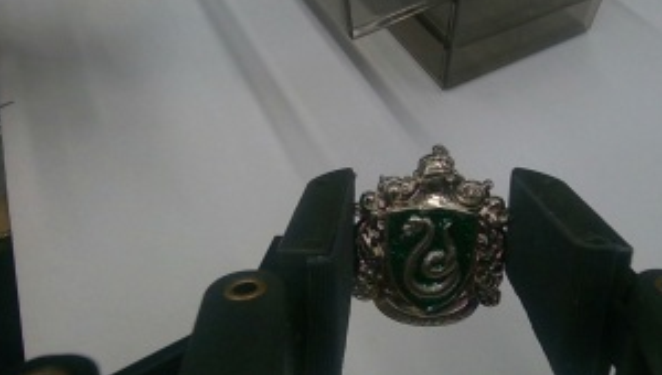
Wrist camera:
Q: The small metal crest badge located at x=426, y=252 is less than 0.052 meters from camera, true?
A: no
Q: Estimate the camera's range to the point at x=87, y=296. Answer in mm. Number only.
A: 251
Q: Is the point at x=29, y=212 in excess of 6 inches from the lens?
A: yes
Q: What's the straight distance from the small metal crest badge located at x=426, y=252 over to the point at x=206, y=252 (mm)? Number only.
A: 190
